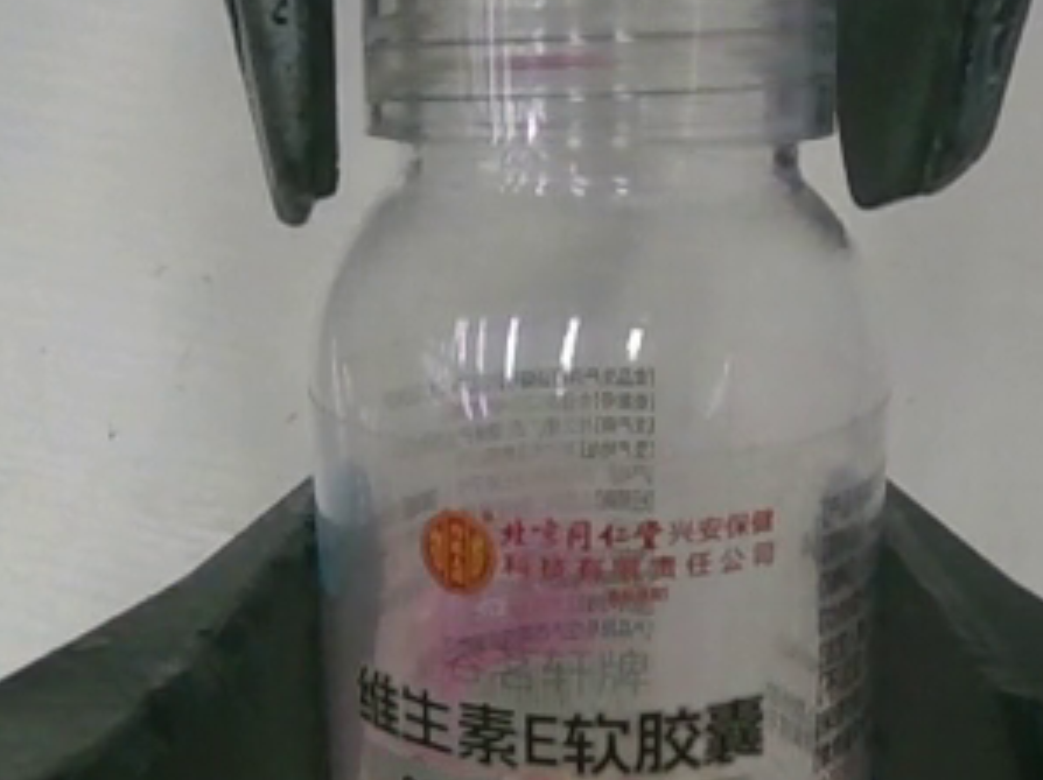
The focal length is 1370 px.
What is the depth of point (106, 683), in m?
0.089
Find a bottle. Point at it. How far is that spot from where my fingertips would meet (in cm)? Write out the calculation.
Where the fingertips would meet: pixel (604, 507), depth ≈ 14.9 cm
Bottle: pixel (600, 379), depth ≈ 9.8 cm
Ahead = object depth − fingertip depth = 9.8 − 14.9 = -5.1 cm
Right of the fingertips ≈ 0.0 cm
Down from the fingertips ≈ -1.5 cm
Straight-line distance = √(ahead² + right² + down²) = √((-5.1)² + 0.0² + (-1.5)²) = 5.3 cm
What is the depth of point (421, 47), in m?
0.100
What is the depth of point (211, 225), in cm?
29.2
